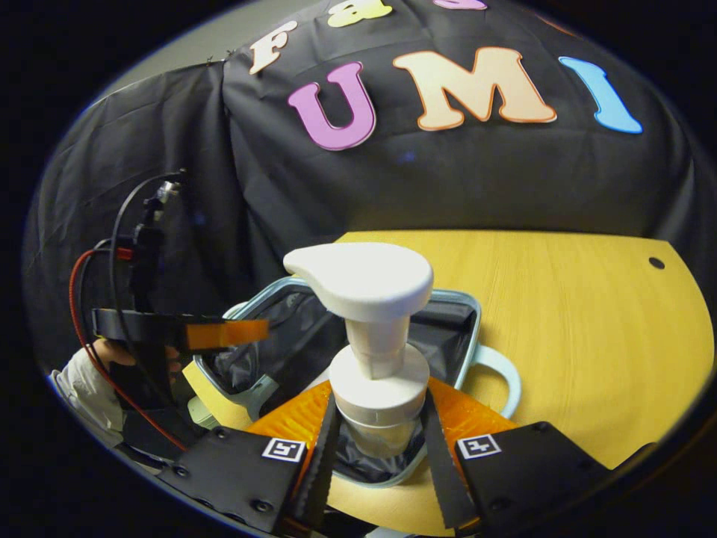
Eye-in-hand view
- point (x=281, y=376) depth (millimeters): 307
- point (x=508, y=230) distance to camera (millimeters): 556
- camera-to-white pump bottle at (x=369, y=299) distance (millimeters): 66
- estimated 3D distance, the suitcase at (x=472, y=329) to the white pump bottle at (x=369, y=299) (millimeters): 271
